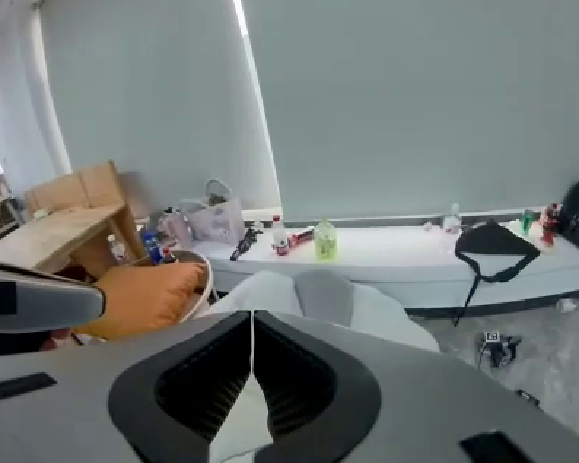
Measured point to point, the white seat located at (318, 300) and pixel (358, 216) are 0.439 metres apart.
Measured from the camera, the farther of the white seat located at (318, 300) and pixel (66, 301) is the white seat located at (318, 300).
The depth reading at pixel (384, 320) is 0.795 metres.
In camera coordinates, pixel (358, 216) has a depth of 1.037 metres.
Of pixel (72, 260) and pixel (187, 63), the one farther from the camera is pixel (72, 260).
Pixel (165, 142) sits 1.041 metres from the camera.
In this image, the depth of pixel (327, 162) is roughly 0.925 metres.
